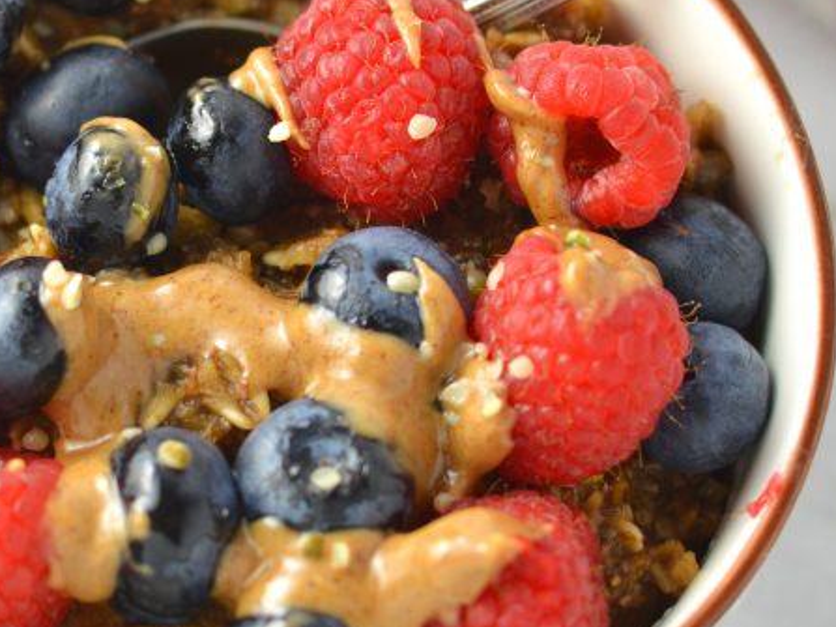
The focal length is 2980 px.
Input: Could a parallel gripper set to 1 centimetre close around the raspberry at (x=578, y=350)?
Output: No
